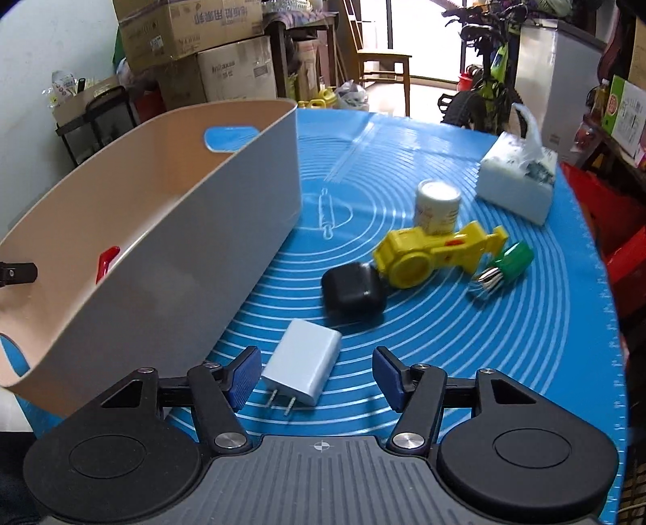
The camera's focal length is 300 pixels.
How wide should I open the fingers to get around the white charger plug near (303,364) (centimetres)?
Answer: about 3.6 centimetres
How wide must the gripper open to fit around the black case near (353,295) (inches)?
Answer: about 1.7 inches
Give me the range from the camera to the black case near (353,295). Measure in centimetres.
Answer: about 20.0 centimetres
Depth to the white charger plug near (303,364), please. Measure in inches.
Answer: about 6.7 inches
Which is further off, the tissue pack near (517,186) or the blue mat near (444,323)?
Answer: the tissue pack
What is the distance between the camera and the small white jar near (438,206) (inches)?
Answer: about 8.1 inches
